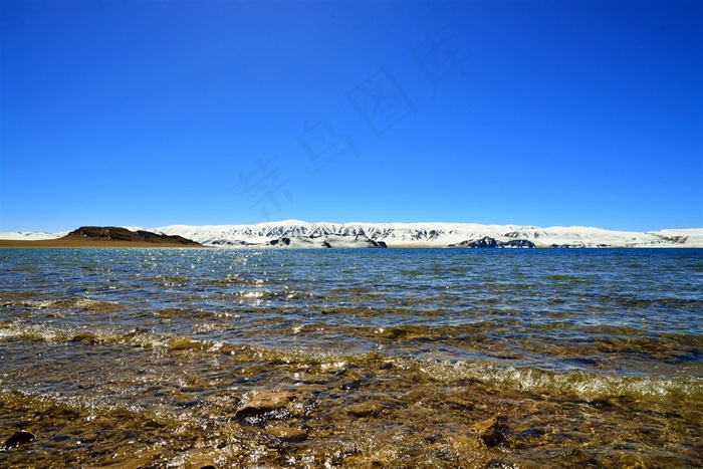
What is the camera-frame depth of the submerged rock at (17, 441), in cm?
442.2
